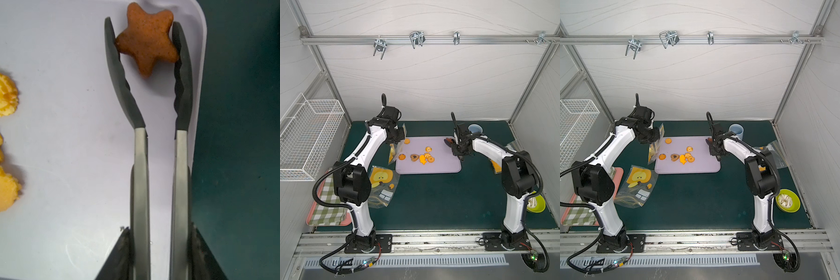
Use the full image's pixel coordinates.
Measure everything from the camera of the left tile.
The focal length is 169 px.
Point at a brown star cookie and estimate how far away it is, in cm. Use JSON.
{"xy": [147, 40], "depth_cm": 13.4}
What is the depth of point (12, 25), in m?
0.157
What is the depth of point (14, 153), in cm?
16.0
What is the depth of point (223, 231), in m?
0.159
